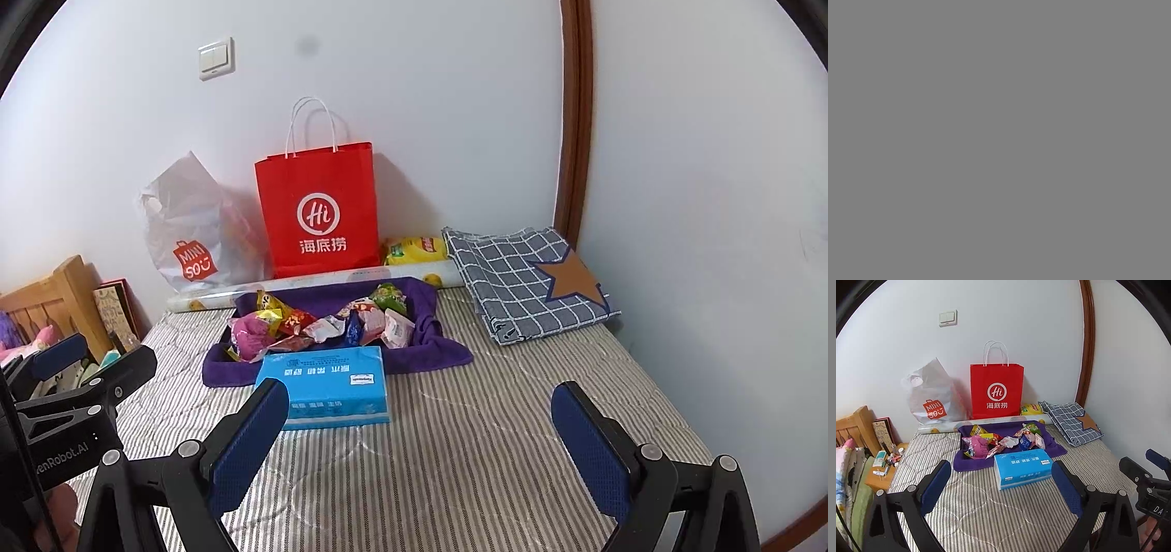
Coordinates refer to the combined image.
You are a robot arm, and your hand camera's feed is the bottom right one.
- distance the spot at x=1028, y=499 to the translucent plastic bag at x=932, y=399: 0.49 metres
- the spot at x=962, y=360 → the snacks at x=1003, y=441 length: 0.42 metres
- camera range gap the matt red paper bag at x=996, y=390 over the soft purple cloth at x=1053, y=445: 0.12 metres
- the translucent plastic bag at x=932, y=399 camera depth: 0.46 metres
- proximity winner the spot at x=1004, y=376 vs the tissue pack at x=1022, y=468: the tissue pack at x=1022, y=468
